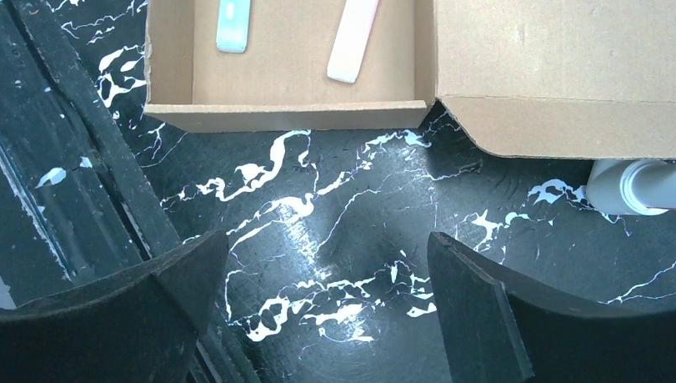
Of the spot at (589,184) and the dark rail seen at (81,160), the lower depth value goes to the spot at (589,184).
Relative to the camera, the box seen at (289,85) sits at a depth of 285 mm.
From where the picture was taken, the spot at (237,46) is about 281 mm away.
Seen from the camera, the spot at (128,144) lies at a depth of 303 mm.
